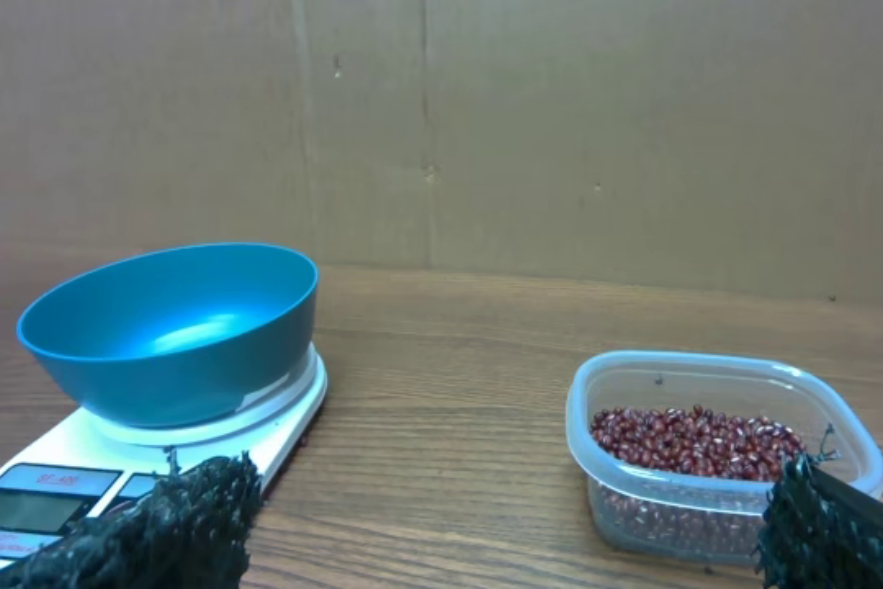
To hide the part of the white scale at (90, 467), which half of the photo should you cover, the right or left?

left

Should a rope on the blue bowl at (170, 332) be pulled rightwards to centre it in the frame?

yes

